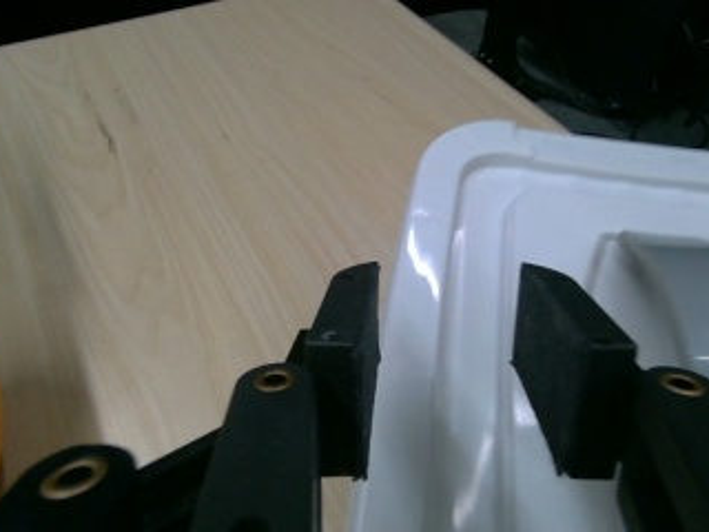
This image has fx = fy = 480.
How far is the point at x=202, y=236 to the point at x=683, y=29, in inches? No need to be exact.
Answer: 65 in.
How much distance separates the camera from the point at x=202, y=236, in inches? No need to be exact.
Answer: 13 in.
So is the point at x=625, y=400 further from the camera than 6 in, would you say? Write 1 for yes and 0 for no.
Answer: 0
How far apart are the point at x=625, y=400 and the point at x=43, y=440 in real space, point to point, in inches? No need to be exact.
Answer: 11 in.
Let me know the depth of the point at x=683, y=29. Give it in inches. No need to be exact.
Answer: 53 in.
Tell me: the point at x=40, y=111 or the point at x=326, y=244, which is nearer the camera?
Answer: The point at x=326, y=244.
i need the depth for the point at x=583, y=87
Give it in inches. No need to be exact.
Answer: 61 in.
